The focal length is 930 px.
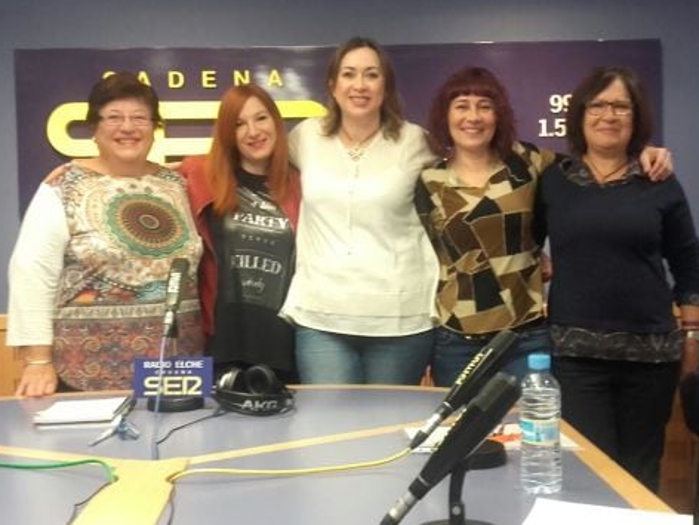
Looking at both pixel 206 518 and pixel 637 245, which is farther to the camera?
pixel 637 245

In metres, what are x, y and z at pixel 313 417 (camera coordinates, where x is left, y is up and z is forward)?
(0.08, -0.33, 2.01)

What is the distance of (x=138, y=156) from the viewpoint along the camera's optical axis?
2.56m

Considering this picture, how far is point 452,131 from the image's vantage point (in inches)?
100

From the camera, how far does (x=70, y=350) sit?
2.47m

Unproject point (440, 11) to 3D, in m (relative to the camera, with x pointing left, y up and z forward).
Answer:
(-0.35, 0.96, 3.55)

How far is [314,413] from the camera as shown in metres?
2.05

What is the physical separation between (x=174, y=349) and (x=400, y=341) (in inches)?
23.6

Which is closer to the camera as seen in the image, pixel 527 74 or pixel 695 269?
pixel 695 269

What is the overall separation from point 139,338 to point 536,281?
1.07 m

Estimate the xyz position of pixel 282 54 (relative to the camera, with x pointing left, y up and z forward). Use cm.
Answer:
(26, 79, 353)

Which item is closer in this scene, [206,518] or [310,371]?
[206,518]

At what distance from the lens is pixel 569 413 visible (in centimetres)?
240

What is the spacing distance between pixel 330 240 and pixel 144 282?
20.0 inches

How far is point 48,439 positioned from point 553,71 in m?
2.45

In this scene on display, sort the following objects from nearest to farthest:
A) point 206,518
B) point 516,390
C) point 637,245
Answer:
point 516,390 → point 206,518 → point 637,245

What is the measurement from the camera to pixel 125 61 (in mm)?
3523

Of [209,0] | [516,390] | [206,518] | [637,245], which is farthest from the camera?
[209,0]

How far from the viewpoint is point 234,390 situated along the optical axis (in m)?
2.08

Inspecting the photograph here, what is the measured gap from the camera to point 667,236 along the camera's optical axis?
2.47 m

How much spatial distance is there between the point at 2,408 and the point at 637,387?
1.57 m

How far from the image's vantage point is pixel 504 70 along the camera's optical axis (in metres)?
3.56

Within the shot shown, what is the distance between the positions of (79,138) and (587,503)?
2.70 m
